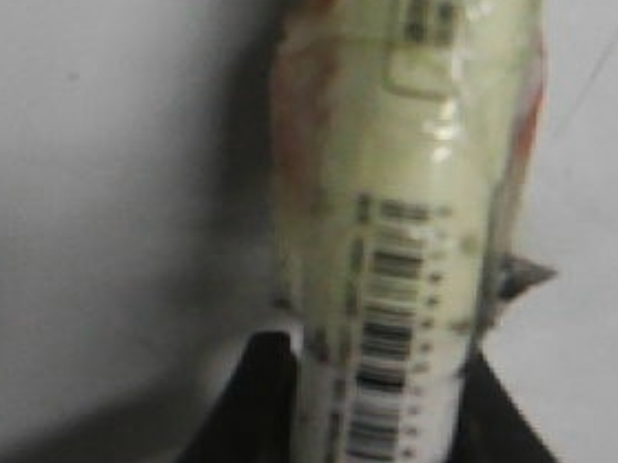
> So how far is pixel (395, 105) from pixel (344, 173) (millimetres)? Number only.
7
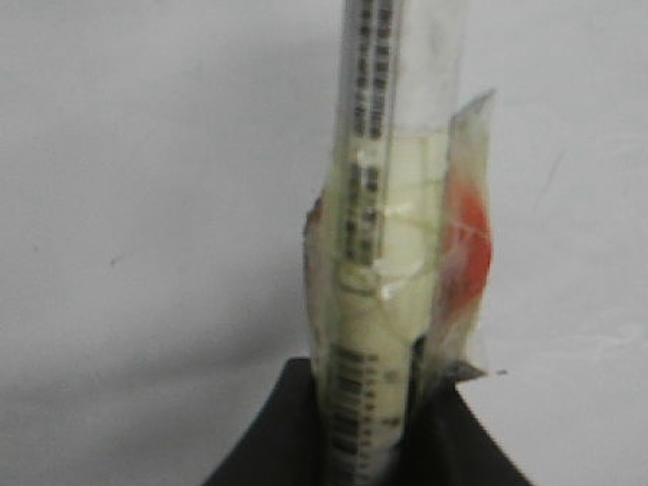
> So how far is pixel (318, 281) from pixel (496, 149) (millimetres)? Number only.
94
